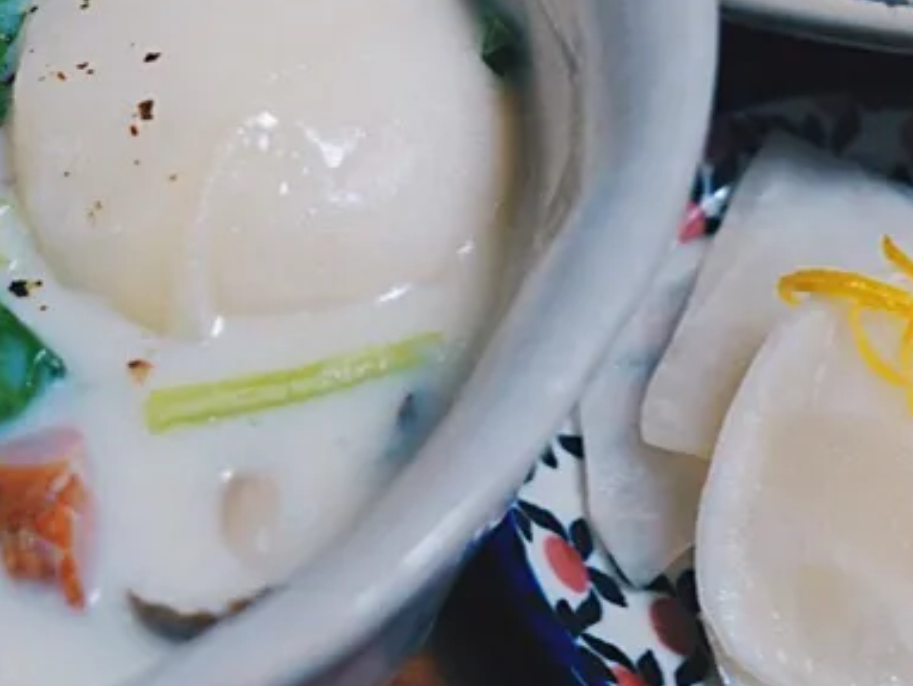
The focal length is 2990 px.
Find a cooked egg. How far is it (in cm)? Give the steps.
Position in the image: (254, 123)
Edges: (15, 132), (503, 113)
Size in the image = sqrt((503 - 15)**2 + (132 - 113)**2) = 488 px
Physical size ~ 4.7 cm
Depth = focal length * physical size / size in the image = 2990 * 4.7 / 488 = 28.8 cm
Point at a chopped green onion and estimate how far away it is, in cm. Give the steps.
Position in the image: (283, 386)
Edges: (146, 417), (443, 338)
Size in the image = sqrt((443 - 146)**2 + (417 - 338)**2) = 307 px
Physical size ~ 2.8 cm
Depth = focal length * physical size / size in the image = 2990 * 2.8 / 307 = 27.3 cm
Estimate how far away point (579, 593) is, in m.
0.31
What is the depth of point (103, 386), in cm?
27.4
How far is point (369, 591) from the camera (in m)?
0.23
